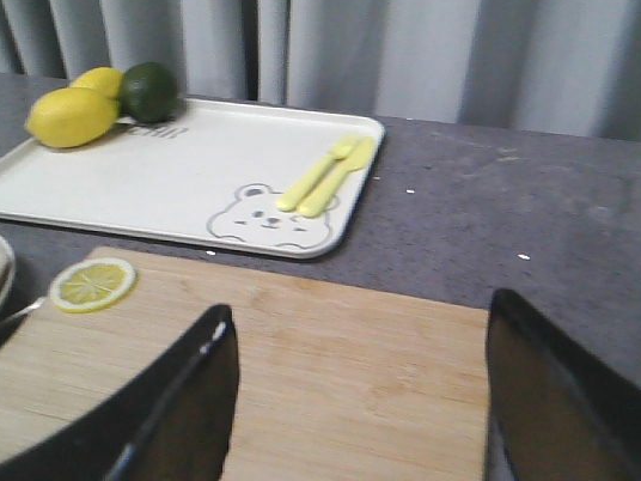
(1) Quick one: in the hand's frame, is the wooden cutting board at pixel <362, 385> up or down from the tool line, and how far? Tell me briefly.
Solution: It's 18.1 centimeters down in the gripper's frame.
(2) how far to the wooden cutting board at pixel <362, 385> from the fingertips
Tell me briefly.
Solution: My estimate: 27.5 centimeters.
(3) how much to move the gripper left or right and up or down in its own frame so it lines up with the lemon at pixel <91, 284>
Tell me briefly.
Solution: Go 20.1 centimeters to the left and 15.6 centimeters down.
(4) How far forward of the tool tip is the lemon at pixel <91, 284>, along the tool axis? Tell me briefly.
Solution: Looks like 28.7 centimeters.
